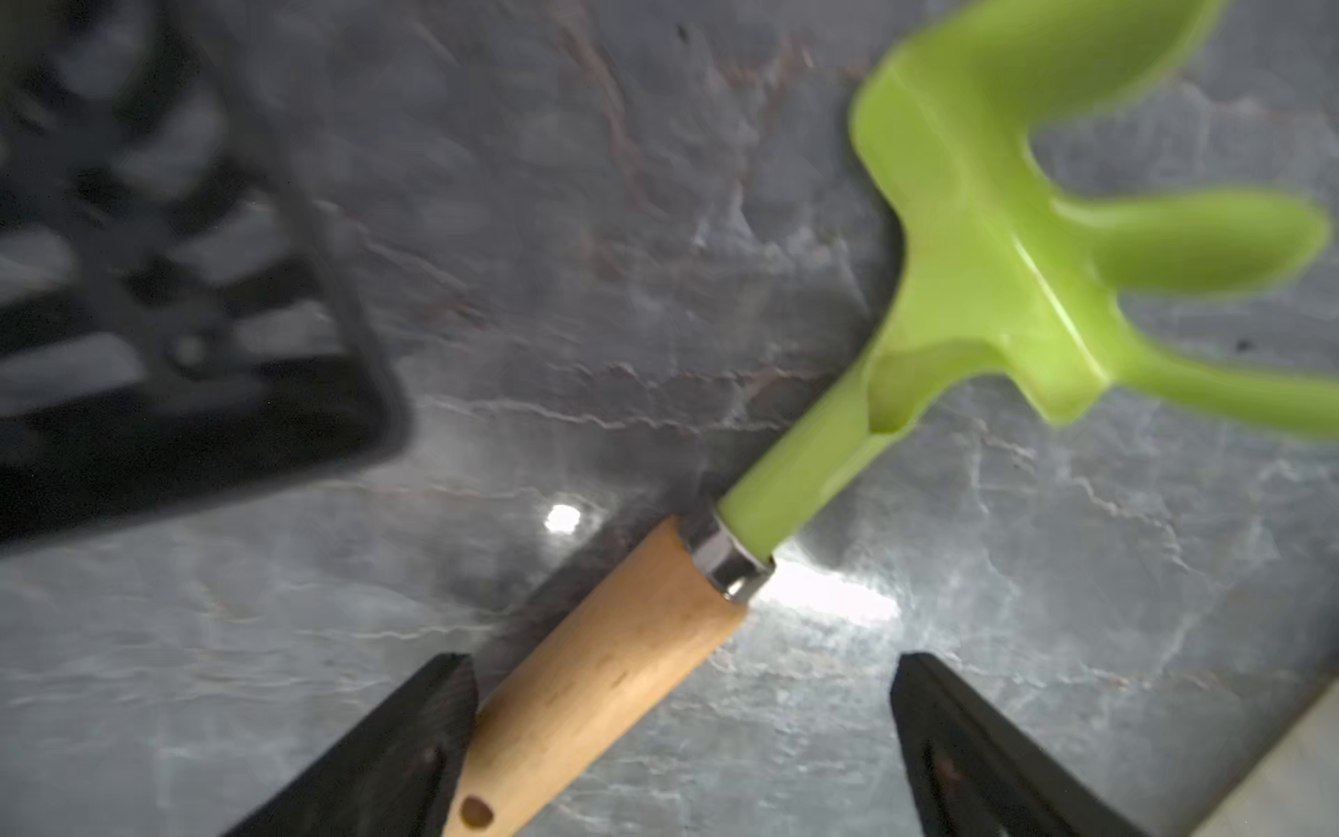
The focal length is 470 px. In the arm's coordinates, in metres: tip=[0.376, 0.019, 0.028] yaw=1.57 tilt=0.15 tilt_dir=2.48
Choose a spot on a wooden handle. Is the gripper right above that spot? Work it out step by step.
Wooden handle: pixel (602, 681)
Spot straight below the gripper: (675, 678)
Error right in the image ≈ -0.014 m
Error up in the image ≈ 0.009 m
Image right, in the arm's axes = (cos(yaw), sin(yaw)) = (cos(1.57), sin(1.57)) = (0.001, 1.000)
Image up, in the arm's axes = (-sin(yaw), cos(yaw)) = (-1.000, 0.001)
Move = error right · image right + error up · image up = -0.014 · (0.001, 1.000) + 0.009 · (-1.000, 0.001) = (-0.009, -0.014) m
New position = tip + move = (0.376, 0.019) + (-0.009, -0.014) = (0.367, 0.005) m
Distance to move = √((-0.009)² + (-0.014)²) = 0.017 m
Lined up (within 0.02 m)? 0.017 < 0.02, so yes
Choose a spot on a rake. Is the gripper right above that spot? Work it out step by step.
Rake: pixel (796, 478)
Spot straight below the gripper: (675, 678)
Error right in the image ≈ 0.022 m
Error up in the image ≈ 0.041 m
Image right, in the arm's axes = (cos(yaw), sin(yaw)) = (cos(1.57), sin(1.57)) = (0.001, 1.000)
Image up, in the arm's axes = (-sin(yaw), cos(yaw)) = (-1.000, 0.001)
Move = error right · image right + error up · image up = 0.022 · (0.001, 1.000) + 0.041 · (-1.000, 0.001) = (-0.041, 0.022) m
New position = tip + move = (0.376, 0.019) + (-0.041, 0.022) = (0.335, 0.041) m
Distance to move = √((-0.041)² + 0.022²) = 0.047 m
Lined up (within 0.02 m)? 0.047 ≥ 0.02, so no
